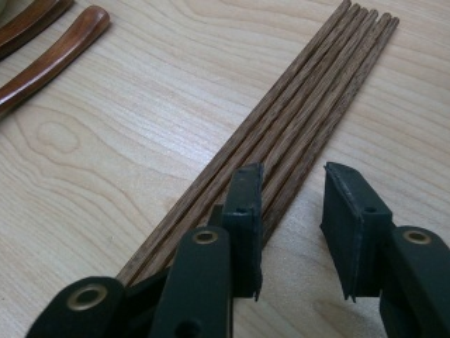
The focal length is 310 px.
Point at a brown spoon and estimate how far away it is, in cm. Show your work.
Pixel: (92, 23)
Opposite edges: (31, 63), (47, 81)
Apparent size = sqrt((47 - 31)^2 + (81 - 63)^2) = 24 px
Real size ≈ 1.2 cm
Depth = focal length * real size / apparent size = 310 * 1.2 / 24 = 15.5 cm
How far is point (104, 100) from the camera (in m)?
0.15
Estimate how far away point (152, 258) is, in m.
0.11
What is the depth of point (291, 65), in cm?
14.3
